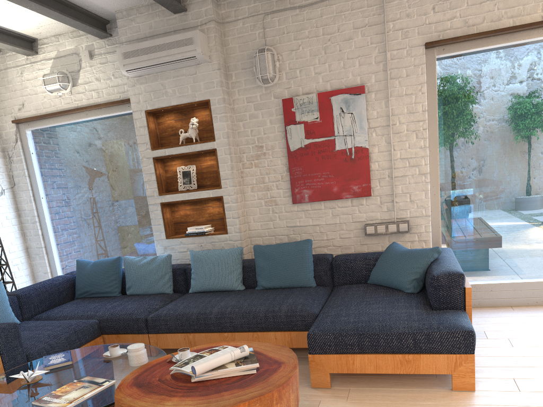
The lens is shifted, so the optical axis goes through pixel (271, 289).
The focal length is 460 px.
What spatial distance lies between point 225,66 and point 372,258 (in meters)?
2.25

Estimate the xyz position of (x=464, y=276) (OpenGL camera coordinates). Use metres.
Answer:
(1.26, 0.09, -3.02)

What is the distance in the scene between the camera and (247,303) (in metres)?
3.69

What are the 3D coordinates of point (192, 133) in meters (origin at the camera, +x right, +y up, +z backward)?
(-0.75, 1.50, -4.43)

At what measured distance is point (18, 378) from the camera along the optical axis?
2.67m

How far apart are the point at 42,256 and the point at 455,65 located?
15.6 feet

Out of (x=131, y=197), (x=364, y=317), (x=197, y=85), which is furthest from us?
(x=131, y=197)

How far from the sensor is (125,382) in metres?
2.34

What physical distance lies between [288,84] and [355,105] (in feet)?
2.13

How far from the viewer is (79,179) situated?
5153 mm

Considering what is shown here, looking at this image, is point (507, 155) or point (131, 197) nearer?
point (507, 155)

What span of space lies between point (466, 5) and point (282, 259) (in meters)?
2.50

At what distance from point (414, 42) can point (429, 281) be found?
213 cm

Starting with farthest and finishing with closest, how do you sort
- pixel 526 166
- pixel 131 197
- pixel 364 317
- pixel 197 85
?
pixel 131 197 > pixel 197 85 > pixel 526 166 > pixel 364 317

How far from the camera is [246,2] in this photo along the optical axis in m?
4.13

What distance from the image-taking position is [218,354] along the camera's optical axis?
2379 mm

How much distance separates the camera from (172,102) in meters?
4.36

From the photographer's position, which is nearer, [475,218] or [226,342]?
[226,342]

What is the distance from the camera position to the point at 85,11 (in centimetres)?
417

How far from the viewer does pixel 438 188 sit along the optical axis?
162 inches

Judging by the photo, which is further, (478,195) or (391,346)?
(478,195)

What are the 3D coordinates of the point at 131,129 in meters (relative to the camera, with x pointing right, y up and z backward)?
(-1.46, 1.67, -4.83)

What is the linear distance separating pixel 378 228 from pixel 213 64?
2.10 m
